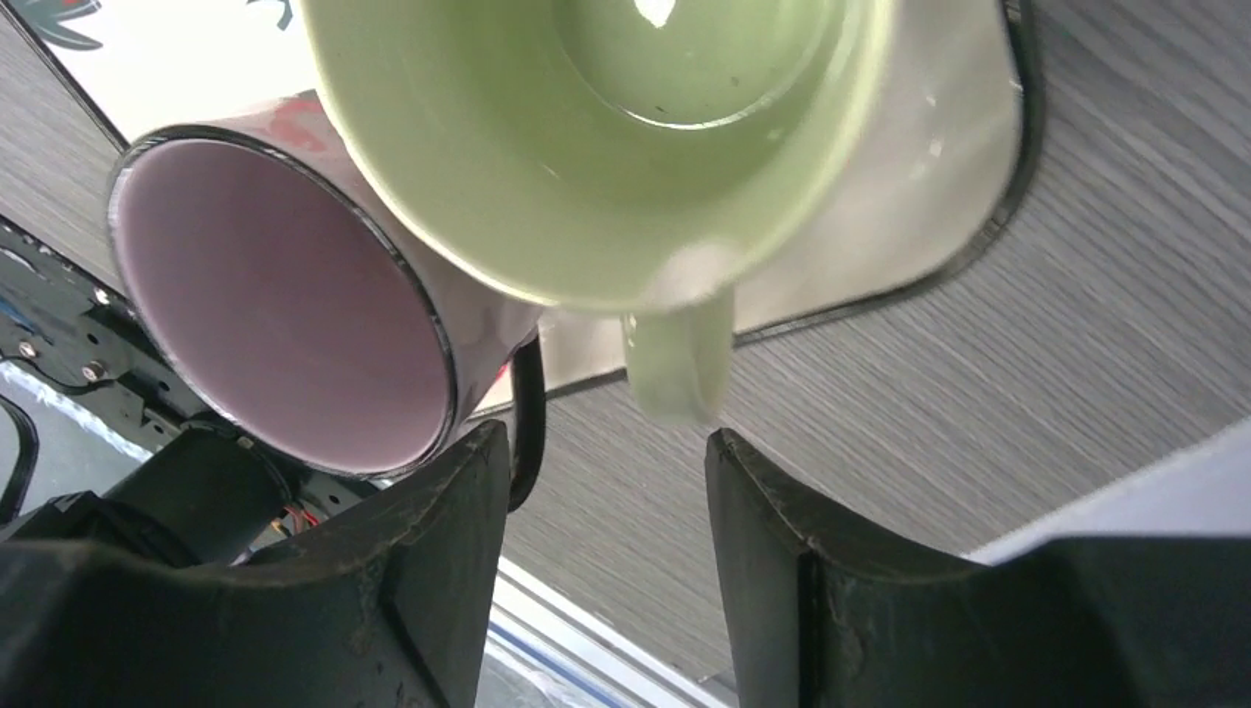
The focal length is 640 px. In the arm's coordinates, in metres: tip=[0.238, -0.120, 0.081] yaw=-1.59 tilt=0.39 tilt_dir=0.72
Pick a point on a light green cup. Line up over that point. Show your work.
Light green cup: pixel (601, 143)
Spot straight below the gripper: (669, 293)
Error right in the picture ≈ -0.013 m
Error up in the picture ≈ 0.056 m
Picture right, in the arm's axes = (cos(yaw), sin(yaw)) = (cos(-1.59), sin(-1.59)) = (-0.019, -1.000)
Picture up, in the arm's axes = (-sin(yaw), cos(yaw)) = (1.000, -0.019)
Move = error right × picture right + error up × picture up = -0.013 × (-0.019, -1.000) + 0.056 × (1.000, -0.019) = (0.056, 0.012) m
Target = tip + move = (0.238, -0.120) + (0.056, 0.012) = (0.294, -0.108) m
Length of the move = √(0.056² + 0.012²) = 0.057 m
Lined up before moving (within 0.02 m)? 0.057 ≥ 0.02, so no
